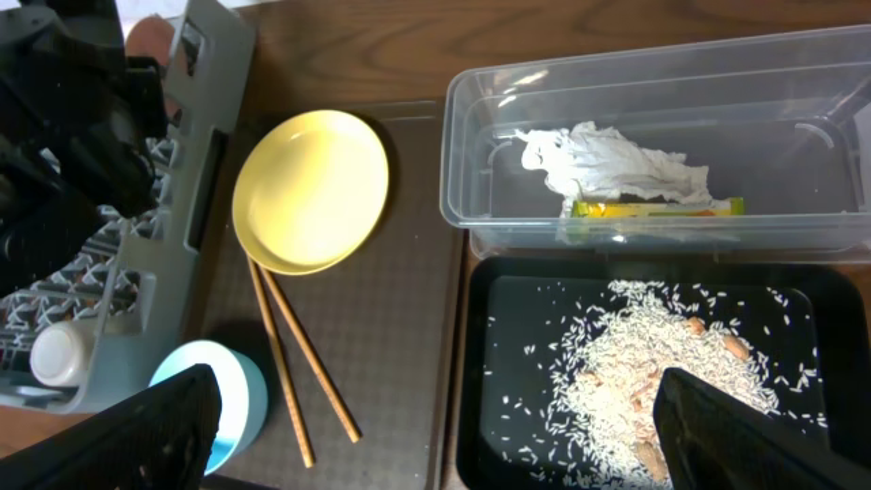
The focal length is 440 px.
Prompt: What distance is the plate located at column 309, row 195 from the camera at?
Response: Approximately 485 millimeters.

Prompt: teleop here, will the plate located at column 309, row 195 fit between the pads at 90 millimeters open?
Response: No.

